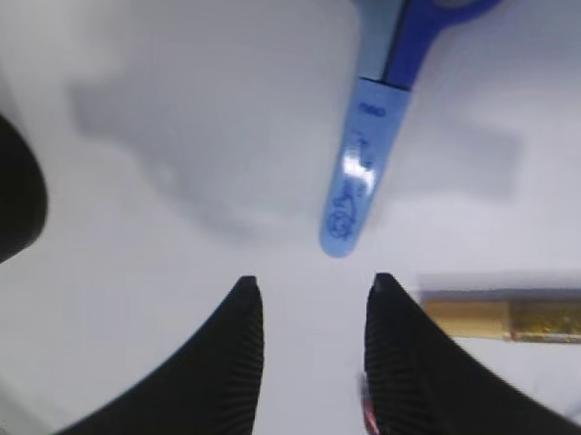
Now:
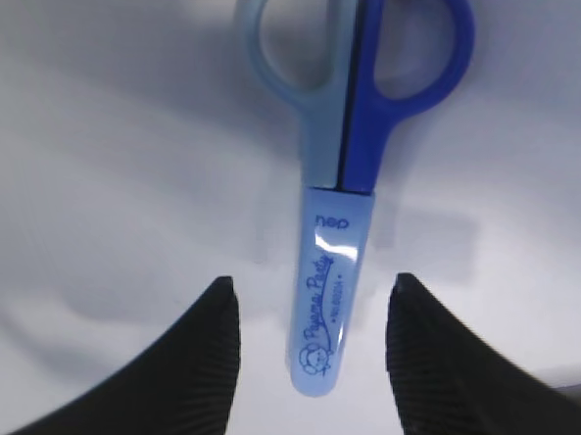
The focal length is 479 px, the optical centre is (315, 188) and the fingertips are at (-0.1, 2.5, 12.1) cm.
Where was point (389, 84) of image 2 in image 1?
out of view
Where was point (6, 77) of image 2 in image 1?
out of view
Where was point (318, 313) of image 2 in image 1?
[348, 187]
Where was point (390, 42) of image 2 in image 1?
out of view
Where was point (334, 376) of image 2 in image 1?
[353, 243]
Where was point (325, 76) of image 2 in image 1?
out of view
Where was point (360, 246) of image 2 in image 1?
[393, 135]
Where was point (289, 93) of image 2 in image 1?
out of view
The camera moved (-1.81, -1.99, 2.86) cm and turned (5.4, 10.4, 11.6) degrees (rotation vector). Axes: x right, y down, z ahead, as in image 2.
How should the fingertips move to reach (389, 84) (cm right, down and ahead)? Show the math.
Match in image 1: out of view, so can't triangulate
Depth by eye: about 11.8 cm
Right of the camera = (x - centre x) * depth / focal length = (389 - 315) * 11.8 / 479 = 1.8 cm
Down from the camera = (y - centre y) * depth / focal length = (84 - 188) * 11.8 / 479 = -2.6 cm
Offset = (right, down, depth) - fingertips = (1.8, -2.6, 11.8) - (-0.1, 2.5, 12.1) = (1.9, -5.1, -0.3) cm
Is that point where the fingertips would close? no
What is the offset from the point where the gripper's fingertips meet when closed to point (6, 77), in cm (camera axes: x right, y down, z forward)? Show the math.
Match in image 1: out of view, so can't triangulate
Depth by eye: about 12.5 cm
Right of the camera = (x - centre x) * depth / focal length = (6 - 315) * 12.5 / 479 = -8.1 cm
Down from the camera = (y - centre y) * depth / focal length = (77 - 188) * 12.5 / 479 = -2.9 cm
Offset = (right, down, depth) - fingertips = (-8.1, -2.9, 12.5) - (-0.1, 2.5, 12.1) = (-8.0, -5.4, 0.4) cm
Is that point where the fingertips would close? no
